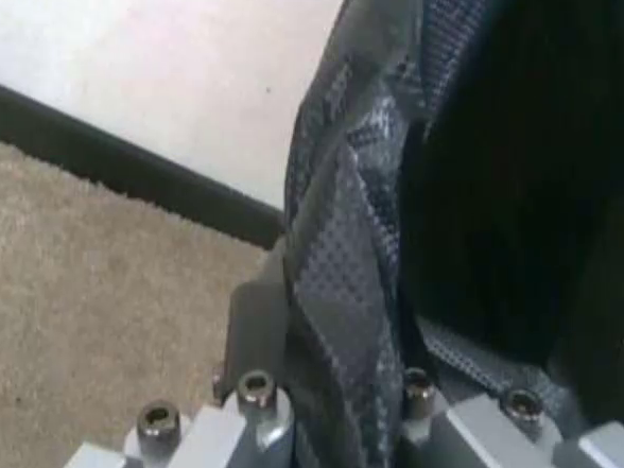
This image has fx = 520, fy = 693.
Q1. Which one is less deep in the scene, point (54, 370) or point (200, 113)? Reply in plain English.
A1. That would be point (54, 370).

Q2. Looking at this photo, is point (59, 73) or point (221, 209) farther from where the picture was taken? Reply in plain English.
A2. Point (221, 209) is further away.

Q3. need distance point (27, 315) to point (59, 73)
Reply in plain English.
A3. The distance is about 17.5cm.

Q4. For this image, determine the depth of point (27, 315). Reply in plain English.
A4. Approximately 45.7cm.

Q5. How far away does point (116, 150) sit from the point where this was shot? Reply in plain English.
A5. Depth: 53.3cm.

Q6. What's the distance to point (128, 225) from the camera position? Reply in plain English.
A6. The camera is 55.4cm from point (128, 225).

